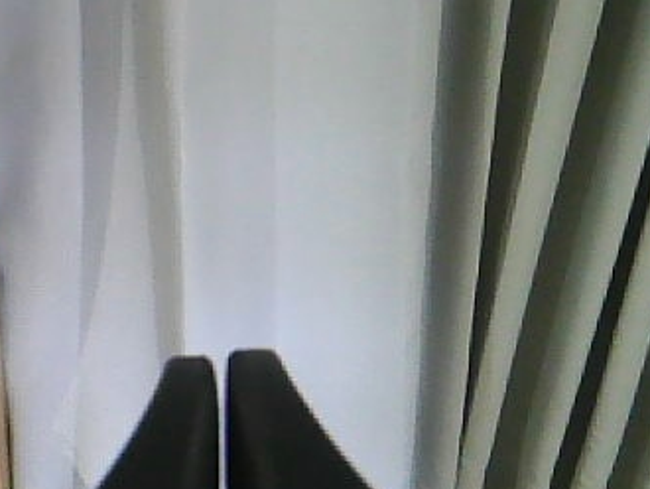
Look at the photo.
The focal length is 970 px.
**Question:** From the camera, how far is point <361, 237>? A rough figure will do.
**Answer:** 904 millimetres

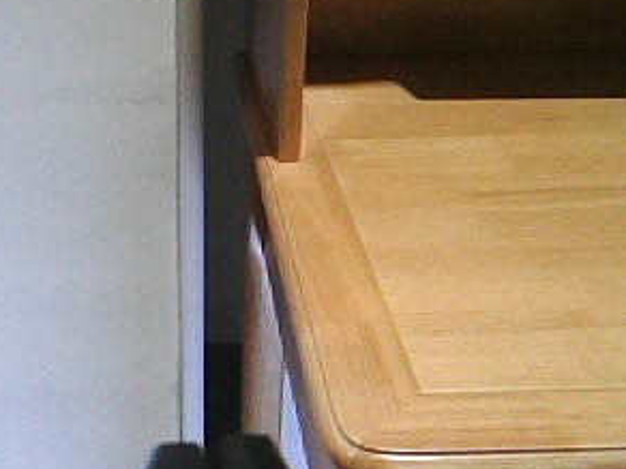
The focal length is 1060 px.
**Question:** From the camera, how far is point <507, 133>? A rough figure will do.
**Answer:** 757 millimetres

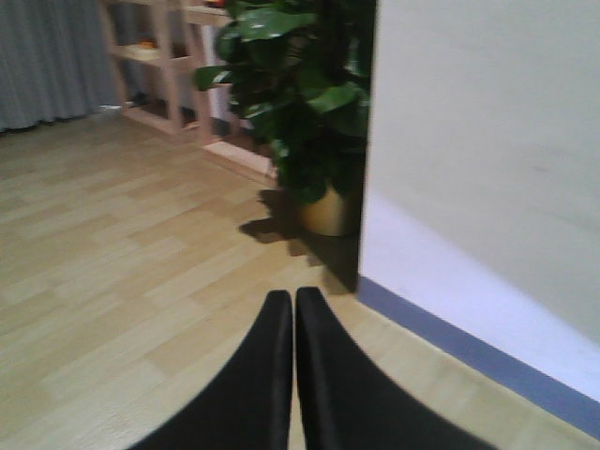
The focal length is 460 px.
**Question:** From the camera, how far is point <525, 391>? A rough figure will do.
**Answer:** 1210 millimetres

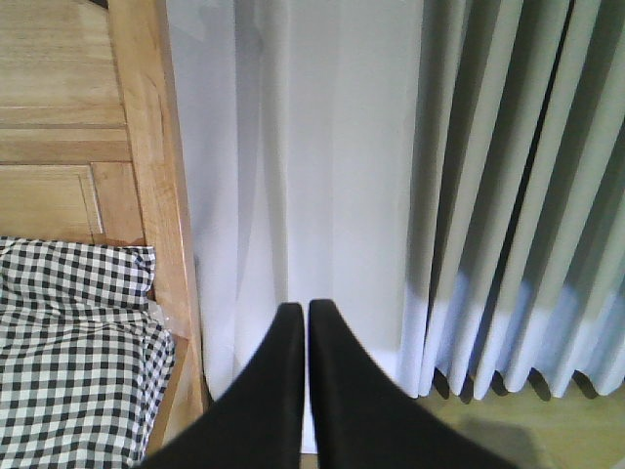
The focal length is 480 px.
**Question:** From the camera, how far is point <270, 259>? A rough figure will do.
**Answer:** 898 millimetres

